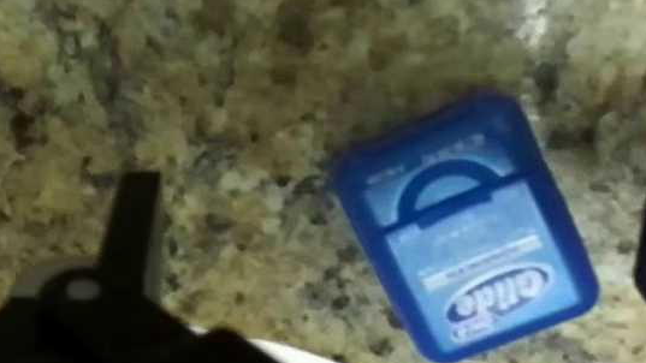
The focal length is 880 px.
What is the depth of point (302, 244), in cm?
19.7
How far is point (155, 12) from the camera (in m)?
0.187
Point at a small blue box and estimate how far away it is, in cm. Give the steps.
Pixel: (469, 234)
Edge pixels: (413, 120), (515, 340)
Span in pixels = sqrt((515 - 413)**2 + (340 - 120)**2) = 242 px
Actual span ~ 5.1 cm
Depth = focal length * actual span / span in pixels = 880 * 5.1 / 242 = 18.5 cm
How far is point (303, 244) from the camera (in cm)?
19.7
